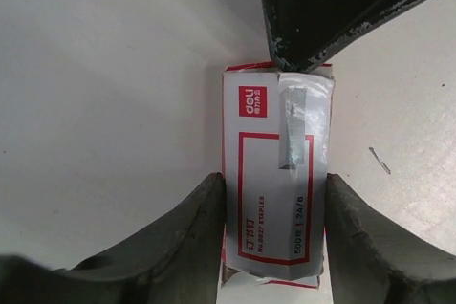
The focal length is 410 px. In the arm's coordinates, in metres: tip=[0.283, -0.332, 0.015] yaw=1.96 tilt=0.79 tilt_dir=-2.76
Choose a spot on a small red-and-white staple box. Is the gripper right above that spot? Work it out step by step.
Small red-and-white staple box: pixel (266, 190)
Spot straight below the gripper: (274, 183)
Offset right in the picture ≈ -0.003 m
Offset up in the picture ≈ 0.001 m
Picture right, in the arm's axes = (cos(yaw), sin(yaw)) = (cos(1.96), sin(1.96)) = (-0.379, 0.925)
Picture up, in the arm's axes = (-sin(yaw), cos(yaw)) = (-0.925, -0.379)
Move = offset right × picture right + offset up × picture up = -0.003 × (-0.379, 0.925) + 0.001 × (-0.925, -0.379) = (0.000, -0.003) m
Goal = tip + move = (0.283, -0.332) + (0.000, -0.003) = (0.283, -0.335) m
Length of the move = √(0.000² + (-0.003)²) = 0.003 m
Lined up (within 0.02 m)? 0.003 < 0.02, so yes
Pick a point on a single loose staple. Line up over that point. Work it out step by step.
Single loose staple: pixel (379, 159)
Spot straight below the gripper: (274, 183)
Offset right in the picture ≈ 0.038 m
Offset up in the picture ≈ 0.008 m
Picture right, in the arm's axes = (cos(yaw), sin(yaw)) = (cos(1.96), sin(1.96)) = (-0.379, 0.925)
Picture up, in the arm's axes = (-sin(yaw), cos(yaw)) = (-0.925, -0.379)
Move = offset right × picture right + offset up × picture up = 0.038 × (-0.379, 0.925) + 0.008 × (-0.925, -0.379) = (-0.022, 0.032) m
Goal = tip + move = (0.283, -0.332) + (-0.022, 0.032) = (0.261, -0.300) m
Length of the move = √((-0.022)² + 0.032²) = 0.039 m
Lined up to begin with (within 0.02 m)? 0.039 ≥ 0.02, so no
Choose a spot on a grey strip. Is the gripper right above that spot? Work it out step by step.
Grey strip: pixel (298, 129)
Spot straight below the gripper: (274, 183)
Offset right in the picture ≈ 0.007 m
Offset up in the picture ≈ 0.021 m
Picture right, in the arm's axes = (cos(yaw), sin(yaw)) = (cos(1.96), sin(1.96)) = (-0.379, 0.925)
Picture up, in the arm's axes = (-sin(yaw), cos(yaw)) = (-0.925, -0.379)
Move = offset right × picture right + offset up × picture up = 0.007 × (-0.379, 0.925) + 0.021 × (-0.925, -0.379) = (-0.022, -0.001) m
Goal = tip + move = (0.283, -0.332) + (-0.022, -0.001) = (0.261, -0.333) m
Length of the move = √((-0.022)² + (-0.001)²) = 0.022 m
Lined up (within 0.02 m)? 0.022 ≥ 0.02, so no
